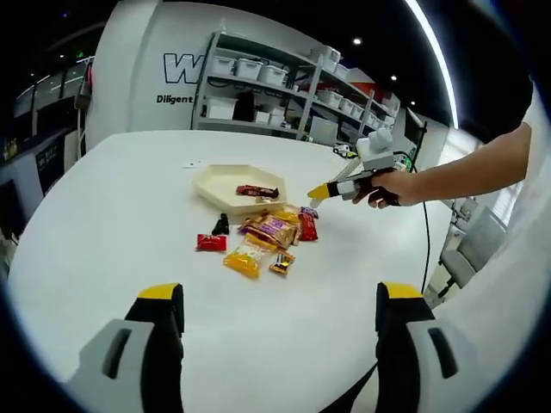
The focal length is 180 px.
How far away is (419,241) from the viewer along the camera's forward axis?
43.3 cm

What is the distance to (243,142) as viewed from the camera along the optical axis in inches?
34.15

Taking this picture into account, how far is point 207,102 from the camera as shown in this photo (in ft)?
6.276

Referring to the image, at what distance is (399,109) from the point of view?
393.2 cm

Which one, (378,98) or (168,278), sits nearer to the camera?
(168,278)

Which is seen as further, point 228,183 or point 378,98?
point 378,98

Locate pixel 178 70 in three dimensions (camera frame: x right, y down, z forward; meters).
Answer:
(-1.356, -1.834, 1.662)

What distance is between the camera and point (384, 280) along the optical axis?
10.72 inches

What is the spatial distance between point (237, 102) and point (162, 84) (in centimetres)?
114.8

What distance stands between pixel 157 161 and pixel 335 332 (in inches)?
24.00

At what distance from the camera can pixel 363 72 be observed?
299.1cm

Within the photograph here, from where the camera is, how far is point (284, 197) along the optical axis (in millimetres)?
389

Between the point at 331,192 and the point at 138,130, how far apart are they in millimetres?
2689

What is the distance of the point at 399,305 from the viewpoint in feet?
0.224

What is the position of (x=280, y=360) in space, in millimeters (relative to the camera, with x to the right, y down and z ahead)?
(1, 159, 138)

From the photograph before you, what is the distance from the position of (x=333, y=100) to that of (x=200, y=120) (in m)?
2.087

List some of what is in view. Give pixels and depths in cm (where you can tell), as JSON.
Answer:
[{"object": "cable", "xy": [428, 243]}, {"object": "small red packet", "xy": [211, 243], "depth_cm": 25.0}, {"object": "red-brown snack bar", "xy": [256, 191], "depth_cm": 40.4}, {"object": "cream hexagonal tray", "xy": [215, 182], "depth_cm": 41.9}, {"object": "purple candy", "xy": [309, 211], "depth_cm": 40.6}]
